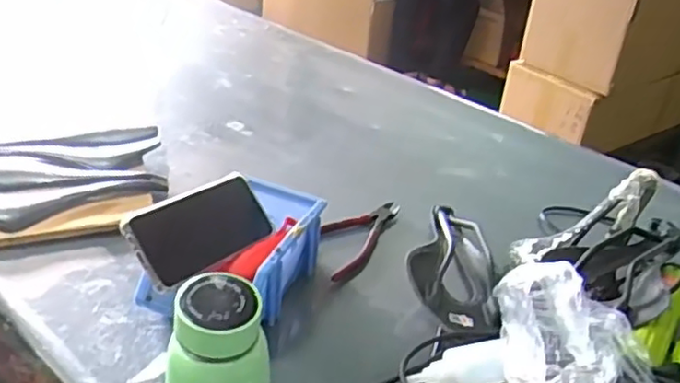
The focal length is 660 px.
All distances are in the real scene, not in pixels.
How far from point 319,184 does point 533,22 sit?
1334 millimetres

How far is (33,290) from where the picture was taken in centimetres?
66.2

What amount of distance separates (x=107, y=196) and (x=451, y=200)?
0.425m

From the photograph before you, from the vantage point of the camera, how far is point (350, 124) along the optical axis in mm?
1052

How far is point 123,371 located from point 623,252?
1.759ft

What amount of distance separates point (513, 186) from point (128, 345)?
543mm

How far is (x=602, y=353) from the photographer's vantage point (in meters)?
0.555

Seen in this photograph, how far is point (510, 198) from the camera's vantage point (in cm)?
87.5

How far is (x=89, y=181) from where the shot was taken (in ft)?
2.665

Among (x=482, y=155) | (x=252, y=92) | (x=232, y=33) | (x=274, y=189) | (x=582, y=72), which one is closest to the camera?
(x=274, y=189)

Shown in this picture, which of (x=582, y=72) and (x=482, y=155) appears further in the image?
(x=582, y=72)

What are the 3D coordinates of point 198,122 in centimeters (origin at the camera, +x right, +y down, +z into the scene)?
(-21.5, -10.4, 100.6)

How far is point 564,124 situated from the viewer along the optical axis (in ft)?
6.207

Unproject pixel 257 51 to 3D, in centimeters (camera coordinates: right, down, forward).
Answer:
(-16.4, -27.9, 131.7)

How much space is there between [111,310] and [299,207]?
21.7 cm

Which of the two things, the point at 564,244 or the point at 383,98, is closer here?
the point at 564,244

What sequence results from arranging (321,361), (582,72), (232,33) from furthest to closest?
(582,72)
(232,33)
(321,361)

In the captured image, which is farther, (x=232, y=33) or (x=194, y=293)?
(x=232, y=33)

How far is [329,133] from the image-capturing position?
3.340ft

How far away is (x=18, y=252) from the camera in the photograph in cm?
71.0

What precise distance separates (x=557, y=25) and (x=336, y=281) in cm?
147.8

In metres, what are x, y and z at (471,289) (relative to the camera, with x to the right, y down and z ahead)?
(0.138, 0.103, 0.695)

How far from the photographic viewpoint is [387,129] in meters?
1.046
